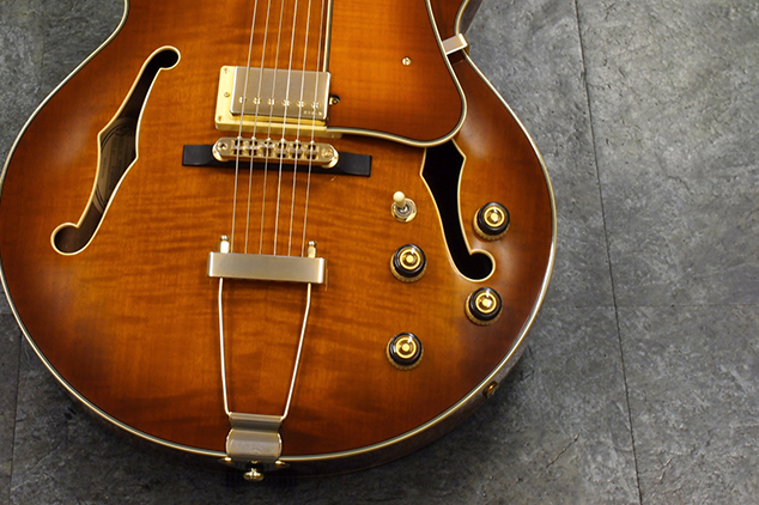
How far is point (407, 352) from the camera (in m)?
1.552
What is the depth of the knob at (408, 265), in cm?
157.6
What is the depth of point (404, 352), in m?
1.552
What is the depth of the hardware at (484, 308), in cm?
157.1
